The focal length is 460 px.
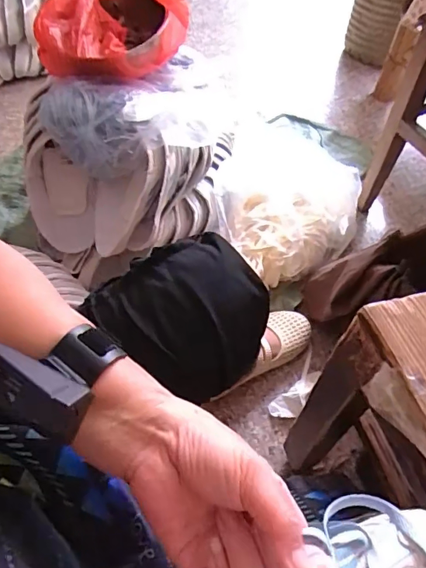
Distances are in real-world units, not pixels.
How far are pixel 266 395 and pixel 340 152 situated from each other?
0.700m

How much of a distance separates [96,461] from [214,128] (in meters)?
0.837

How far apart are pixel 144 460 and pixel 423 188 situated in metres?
1.044

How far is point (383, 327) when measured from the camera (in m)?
0.379

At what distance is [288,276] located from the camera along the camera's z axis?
0.917 m

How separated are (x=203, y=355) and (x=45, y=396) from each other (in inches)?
6.06

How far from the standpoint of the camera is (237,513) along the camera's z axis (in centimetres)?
27.1

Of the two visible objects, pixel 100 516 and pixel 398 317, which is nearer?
pixel 100 516

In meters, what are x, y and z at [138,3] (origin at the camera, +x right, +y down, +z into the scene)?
(-0.134, -0.504, 0.818)

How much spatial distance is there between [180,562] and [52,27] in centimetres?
78.9

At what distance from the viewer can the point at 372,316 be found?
0.387 metres

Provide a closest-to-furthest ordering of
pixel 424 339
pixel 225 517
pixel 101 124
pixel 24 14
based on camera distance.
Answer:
pixel 225 517 < pixel 424 339 < pixel 101 124 < pixel 24 14

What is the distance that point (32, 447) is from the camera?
33.2 centimetres

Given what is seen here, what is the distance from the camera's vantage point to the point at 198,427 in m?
0.282

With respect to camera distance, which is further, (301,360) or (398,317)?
(301,360)

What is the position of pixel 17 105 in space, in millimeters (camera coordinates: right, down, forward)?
(-544, -496, 1241)

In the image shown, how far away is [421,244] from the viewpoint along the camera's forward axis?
28.44 inches

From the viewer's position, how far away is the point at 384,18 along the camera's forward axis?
1384 mm

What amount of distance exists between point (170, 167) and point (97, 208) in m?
0.177

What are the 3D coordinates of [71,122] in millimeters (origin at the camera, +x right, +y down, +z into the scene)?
(-230, -261, 730)

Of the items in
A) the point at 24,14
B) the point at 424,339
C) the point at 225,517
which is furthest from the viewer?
the point at 24,14

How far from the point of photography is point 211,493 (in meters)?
0.266

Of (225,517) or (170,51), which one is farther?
(170,51)
